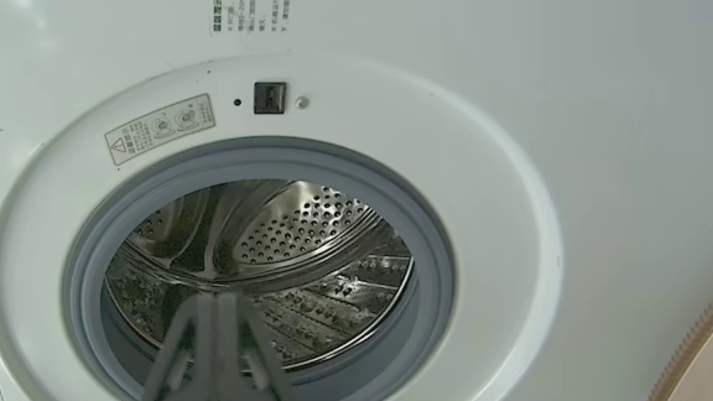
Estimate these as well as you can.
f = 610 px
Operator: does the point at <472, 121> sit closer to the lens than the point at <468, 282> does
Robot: Yes
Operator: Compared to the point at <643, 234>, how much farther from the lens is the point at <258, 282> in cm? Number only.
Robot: 33.0
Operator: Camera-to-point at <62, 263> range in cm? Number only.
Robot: 46.1
